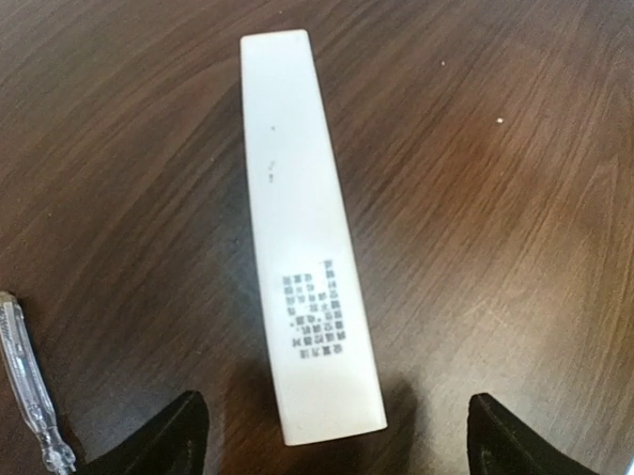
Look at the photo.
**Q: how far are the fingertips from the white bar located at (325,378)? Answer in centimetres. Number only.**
1.3

